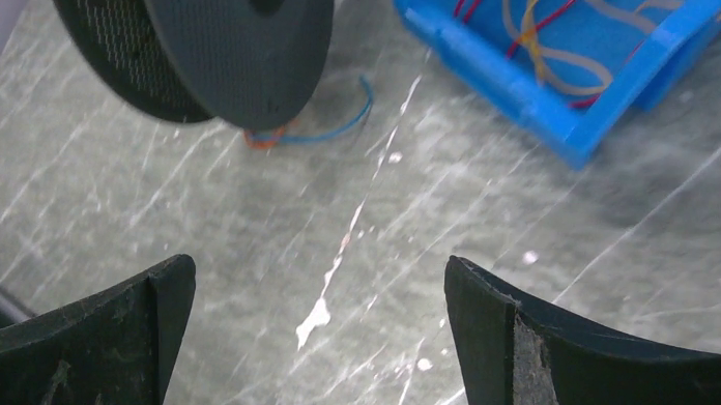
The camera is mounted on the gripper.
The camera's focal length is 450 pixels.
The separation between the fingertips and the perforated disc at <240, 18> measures 17.3 centimeters.
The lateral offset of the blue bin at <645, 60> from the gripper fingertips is 13.1 centimeters right.
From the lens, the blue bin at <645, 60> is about 18.0 centimeters away.
